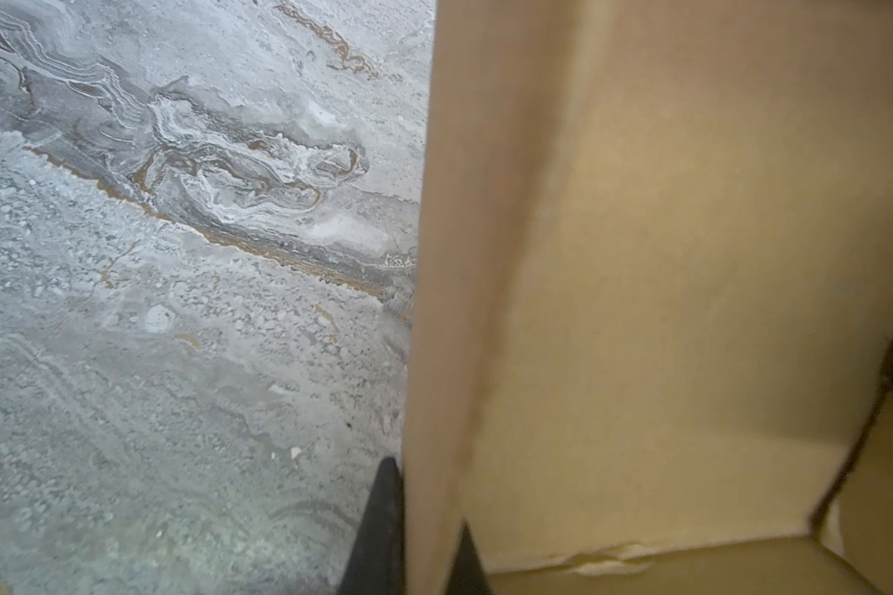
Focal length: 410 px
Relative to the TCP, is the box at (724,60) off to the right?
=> yes
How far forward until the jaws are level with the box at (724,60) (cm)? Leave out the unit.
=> 6.8
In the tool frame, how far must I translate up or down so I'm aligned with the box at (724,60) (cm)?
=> up by 7.7
